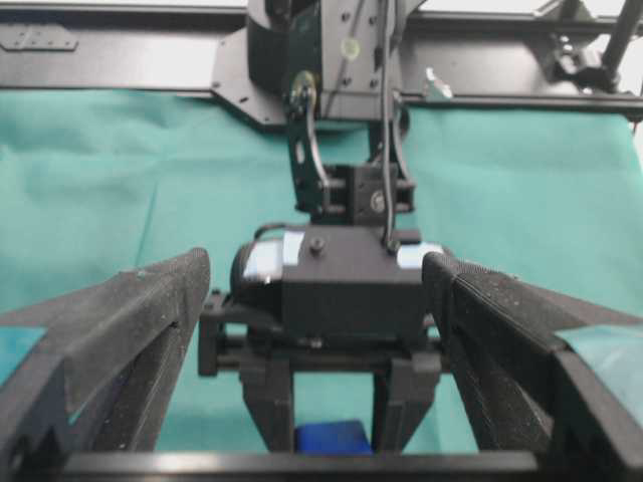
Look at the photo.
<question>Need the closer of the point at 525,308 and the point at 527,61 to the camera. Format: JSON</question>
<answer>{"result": "point at 525,308"}</answer>
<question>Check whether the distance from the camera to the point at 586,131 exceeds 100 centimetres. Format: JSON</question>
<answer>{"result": false}</answer>
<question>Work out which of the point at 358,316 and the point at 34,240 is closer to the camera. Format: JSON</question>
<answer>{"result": "point at 358,316"}</answer>
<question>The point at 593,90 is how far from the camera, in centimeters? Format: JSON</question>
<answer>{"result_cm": 72.3}</answer>
